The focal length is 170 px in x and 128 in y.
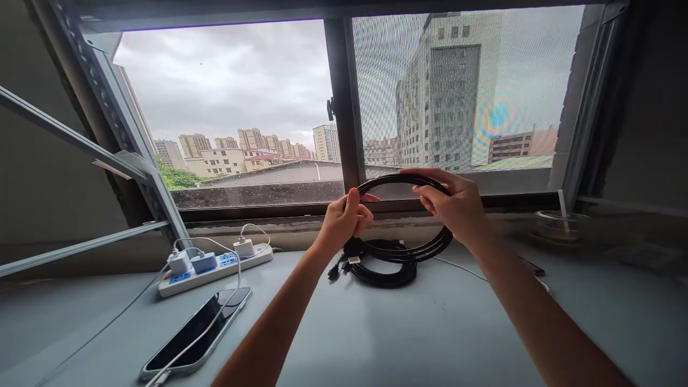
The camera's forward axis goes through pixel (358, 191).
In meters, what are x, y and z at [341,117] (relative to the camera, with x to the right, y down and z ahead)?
(-0.047, -0.281, 0.485)

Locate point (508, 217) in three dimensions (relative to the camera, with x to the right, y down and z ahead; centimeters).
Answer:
(46.6, 10.3, 52.8)

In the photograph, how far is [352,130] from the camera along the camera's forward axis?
50.1 centimetres

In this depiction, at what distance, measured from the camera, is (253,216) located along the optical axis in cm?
96.2

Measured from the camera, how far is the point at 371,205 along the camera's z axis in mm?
614

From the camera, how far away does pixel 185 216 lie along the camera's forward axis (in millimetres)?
990

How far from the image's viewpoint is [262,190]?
597 mm

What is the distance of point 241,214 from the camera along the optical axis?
95.0cm

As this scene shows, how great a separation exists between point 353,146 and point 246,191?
427 millimetres

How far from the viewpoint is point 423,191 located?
18.6 centimetres

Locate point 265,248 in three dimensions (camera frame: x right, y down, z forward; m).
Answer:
(-0.276, 0.222, 0.507)

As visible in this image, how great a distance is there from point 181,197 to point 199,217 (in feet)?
1.663

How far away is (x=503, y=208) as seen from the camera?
561 mm

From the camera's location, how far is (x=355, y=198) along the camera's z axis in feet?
0.753
